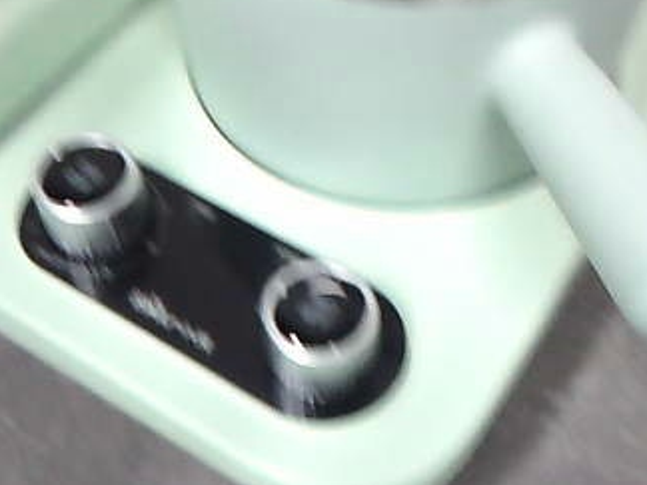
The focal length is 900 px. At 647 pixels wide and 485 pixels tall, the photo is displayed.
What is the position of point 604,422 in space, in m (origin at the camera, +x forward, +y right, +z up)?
(0.312, 0.098, -0.063)

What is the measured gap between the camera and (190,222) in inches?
11.41

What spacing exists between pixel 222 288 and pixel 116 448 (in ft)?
0.248

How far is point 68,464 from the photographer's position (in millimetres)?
300

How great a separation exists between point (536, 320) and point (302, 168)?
3.44 inches

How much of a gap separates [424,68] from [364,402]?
93 millimetres

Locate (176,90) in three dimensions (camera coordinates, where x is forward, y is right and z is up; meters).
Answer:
(0.326, -0.052, 0.054)

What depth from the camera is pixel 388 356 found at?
0.262 metres

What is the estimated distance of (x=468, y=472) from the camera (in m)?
0.300

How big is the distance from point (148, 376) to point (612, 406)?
0.537 ft

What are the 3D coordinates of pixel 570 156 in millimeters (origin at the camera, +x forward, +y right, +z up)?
(230, 61, 21)

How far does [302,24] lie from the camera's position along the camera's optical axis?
9.74 inches

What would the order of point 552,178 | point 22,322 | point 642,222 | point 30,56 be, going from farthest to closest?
point 30,56, point 22,322, point 552,178, point 642,222

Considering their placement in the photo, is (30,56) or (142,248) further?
(30,56)

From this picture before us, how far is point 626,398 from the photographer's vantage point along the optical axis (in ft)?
1.041

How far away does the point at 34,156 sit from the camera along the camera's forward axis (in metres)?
0.307

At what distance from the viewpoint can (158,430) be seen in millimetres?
265

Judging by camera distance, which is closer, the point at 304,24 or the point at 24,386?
the point at 304,24

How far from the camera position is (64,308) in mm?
272

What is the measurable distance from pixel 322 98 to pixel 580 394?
0.467 feet

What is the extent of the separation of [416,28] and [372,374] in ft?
0.312

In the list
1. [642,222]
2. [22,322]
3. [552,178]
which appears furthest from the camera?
[22,322]
